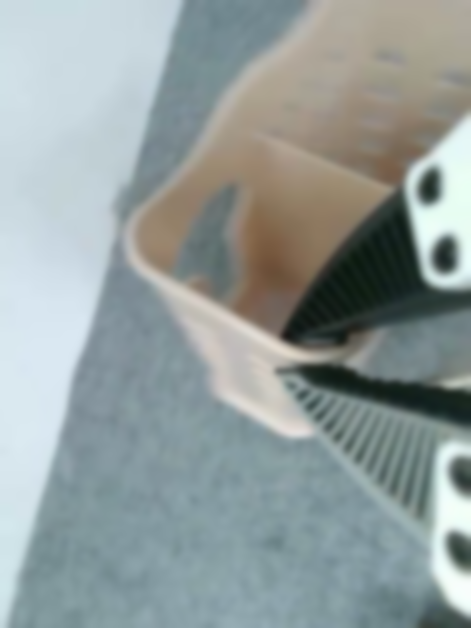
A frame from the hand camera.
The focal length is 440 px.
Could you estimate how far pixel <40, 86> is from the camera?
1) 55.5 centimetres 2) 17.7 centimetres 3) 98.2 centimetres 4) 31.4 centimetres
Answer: 4
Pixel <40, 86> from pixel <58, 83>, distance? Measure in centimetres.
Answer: 1.6 centimetres
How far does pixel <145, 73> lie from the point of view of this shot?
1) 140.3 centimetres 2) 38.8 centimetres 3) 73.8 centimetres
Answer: 2
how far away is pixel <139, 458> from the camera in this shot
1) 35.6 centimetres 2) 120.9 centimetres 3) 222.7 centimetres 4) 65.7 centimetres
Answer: 1
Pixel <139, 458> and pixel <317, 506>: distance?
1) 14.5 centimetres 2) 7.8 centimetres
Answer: 1
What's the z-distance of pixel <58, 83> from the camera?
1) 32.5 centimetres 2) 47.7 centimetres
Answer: 1
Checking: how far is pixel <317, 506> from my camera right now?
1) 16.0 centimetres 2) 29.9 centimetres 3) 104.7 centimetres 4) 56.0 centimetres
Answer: 2
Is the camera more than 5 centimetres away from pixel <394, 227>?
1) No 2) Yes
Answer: 2
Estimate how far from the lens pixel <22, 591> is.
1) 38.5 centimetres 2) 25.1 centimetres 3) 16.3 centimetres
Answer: 1
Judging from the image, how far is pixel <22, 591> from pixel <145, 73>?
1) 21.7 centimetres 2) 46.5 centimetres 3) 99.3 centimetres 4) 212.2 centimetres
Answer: 2
